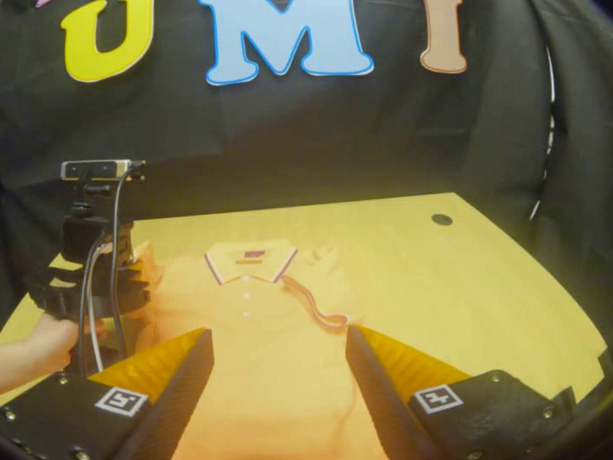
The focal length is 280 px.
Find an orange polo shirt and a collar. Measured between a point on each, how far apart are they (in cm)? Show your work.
Orange polo shirt: pixel (280, 304), depth ≈ 40.2 cm
Collar: pixel (256, 259), depth ≈ 50.1 cm
Difference in the image plane ≈ 7.6 cm
Depth difference = 50.1 - 40.2 = 9.9 cm
Distance = √(difference in the image plane² + depth difference²) = √(7.6² + 9.9²) = 12.5 cm
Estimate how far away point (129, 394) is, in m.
0.07
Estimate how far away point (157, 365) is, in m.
0.10
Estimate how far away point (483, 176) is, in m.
0.62
